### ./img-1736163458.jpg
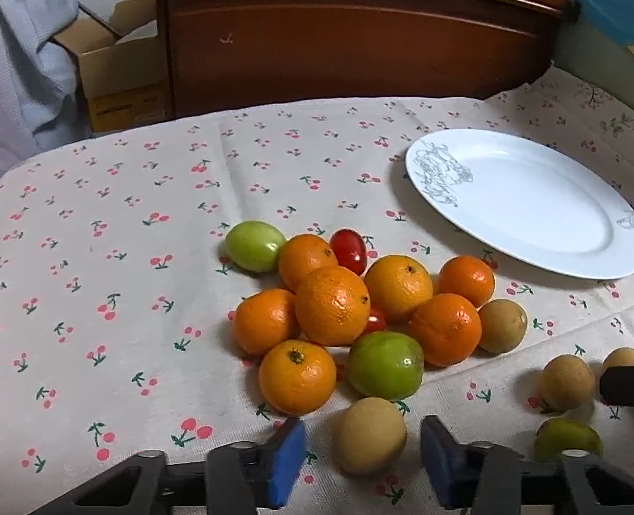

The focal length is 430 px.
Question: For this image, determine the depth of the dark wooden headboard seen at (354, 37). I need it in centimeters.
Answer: 42.2

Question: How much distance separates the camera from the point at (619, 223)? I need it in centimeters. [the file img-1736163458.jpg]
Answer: 28.6

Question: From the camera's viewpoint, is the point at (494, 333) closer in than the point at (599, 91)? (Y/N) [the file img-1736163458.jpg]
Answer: Y

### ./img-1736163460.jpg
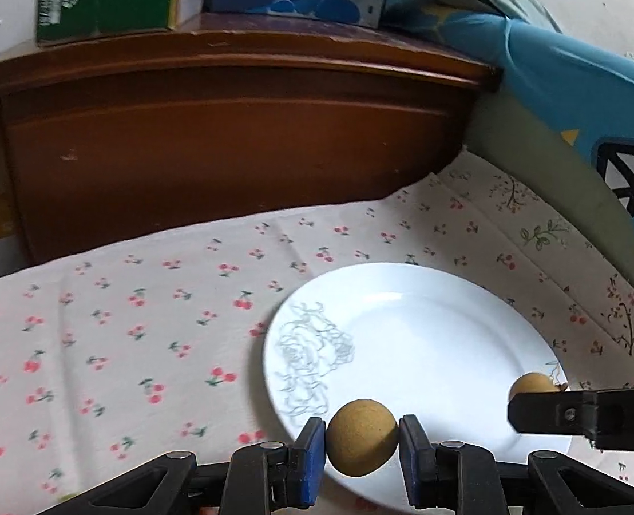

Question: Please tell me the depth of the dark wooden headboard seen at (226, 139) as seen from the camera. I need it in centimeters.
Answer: 36.4

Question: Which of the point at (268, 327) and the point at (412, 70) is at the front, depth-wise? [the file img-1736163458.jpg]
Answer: point at (268, 327)

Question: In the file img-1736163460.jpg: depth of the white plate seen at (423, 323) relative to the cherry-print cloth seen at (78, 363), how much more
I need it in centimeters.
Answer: 6.5

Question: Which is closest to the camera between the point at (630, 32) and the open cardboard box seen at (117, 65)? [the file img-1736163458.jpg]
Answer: point at (630, 32)

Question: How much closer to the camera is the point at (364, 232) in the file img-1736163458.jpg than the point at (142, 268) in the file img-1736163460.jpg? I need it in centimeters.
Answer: 4.3

